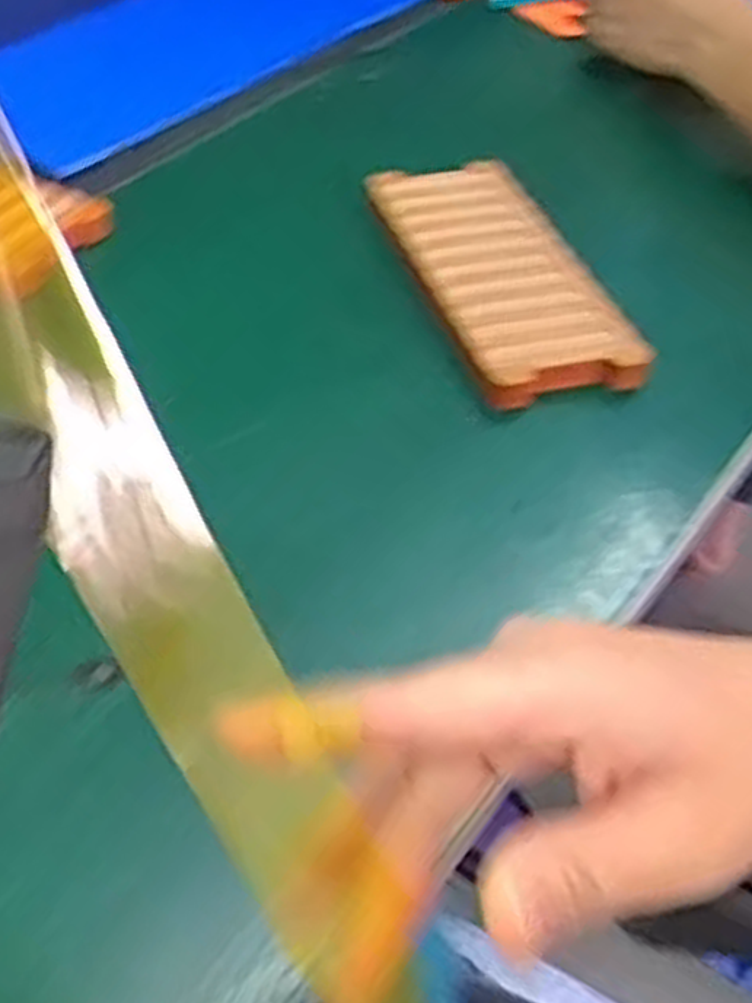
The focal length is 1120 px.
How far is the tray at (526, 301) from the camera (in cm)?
53.6
